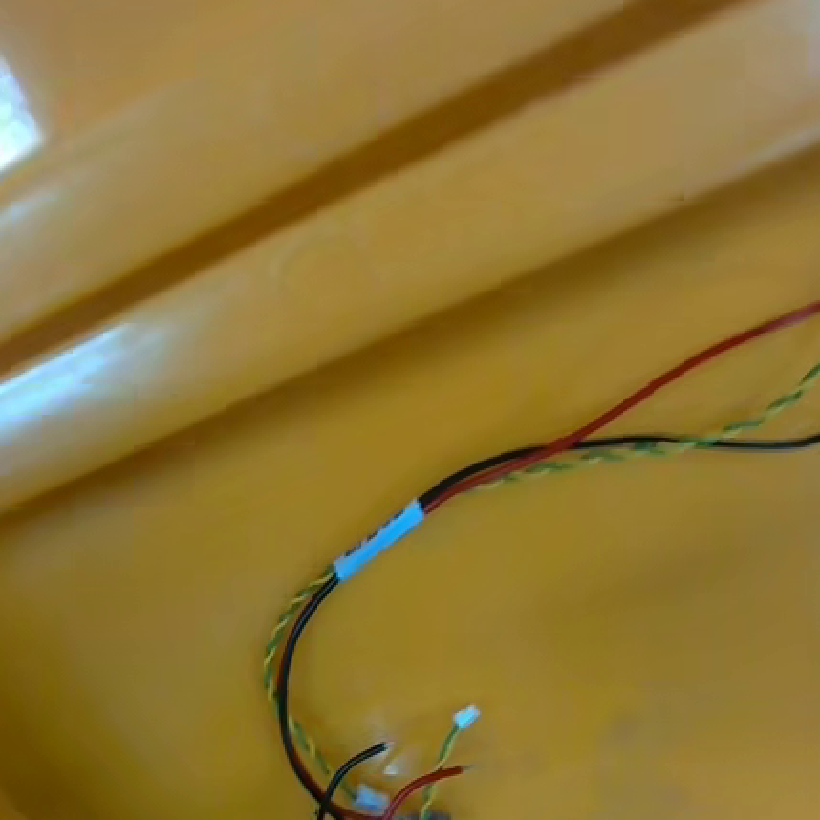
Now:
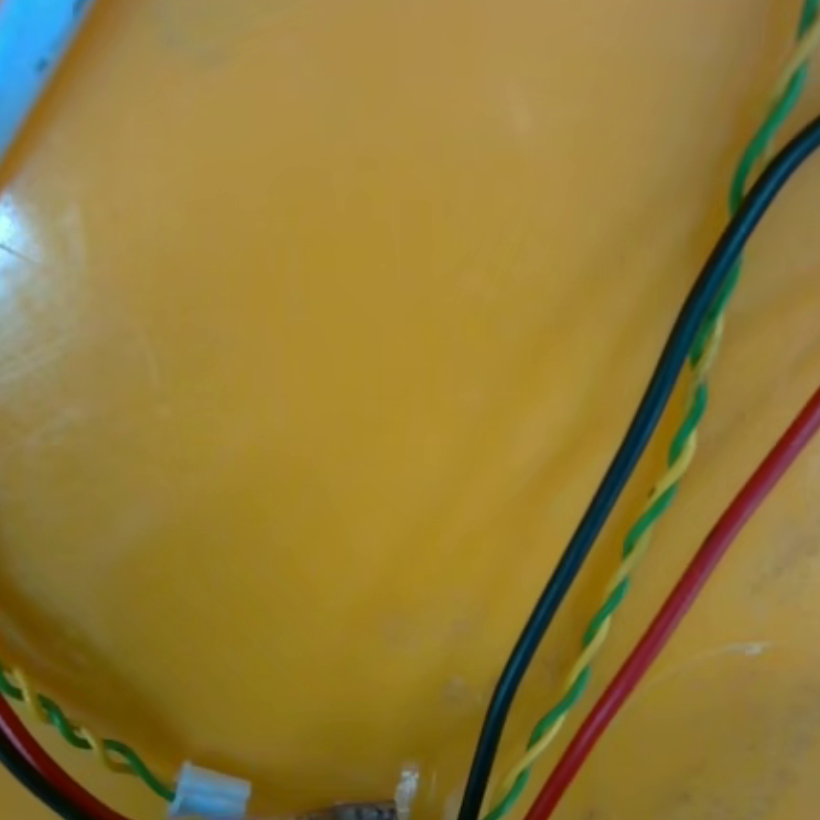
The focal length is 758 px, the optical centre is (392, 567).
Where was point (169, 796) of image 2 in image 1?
[353, 796]
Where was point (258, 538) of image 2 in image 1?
[414, 698]
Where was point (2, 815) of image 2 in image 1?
[268, 796]
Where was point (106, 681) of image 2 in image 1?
[335, 744]
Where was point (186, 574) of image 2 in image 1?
[381, 707]
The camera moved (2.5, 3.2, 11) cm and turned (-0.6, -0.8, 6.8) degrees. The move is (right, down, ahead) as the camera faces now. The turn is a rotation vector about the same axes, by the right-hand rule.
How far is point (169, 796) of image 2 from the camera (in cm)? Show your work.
Same point in image 1: (353, 796)
Lens distortion: small
Without the rotation = (353, 796) rotated by (0.6, 0.8, -6.8) degrees = (391, 790)
Shift in x = 391 - 169 = 222 px
Pixels from centre = 391 - 392 = -1 px
Depth = (focal length * move right - pixels from centre * move ahead) / shift = (758 * 2.5 - (-1) * 11) / 222 = (1895 - (-11)) / 222 = 1906 / 222 = 8.6 cm
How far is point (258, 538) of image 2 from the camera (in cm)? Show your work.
Same point in image 1: (414, 698)
Lens distortion: small
Without the rotation = (414, 698) rotated by (0.6, 0.8, -6.8) degrees = (439, 686)
Shift in x = 439 - 258 = 181 px
Pixels from centre = 439 - 392 = 47 px
Depth = (focal length * move right - pixels from centre * move ahead) / shift = (758 * 2.5 - 47 * 11) / 181 = (1895 - 517) / 181 = 1378 / 181 = 7.6 cm
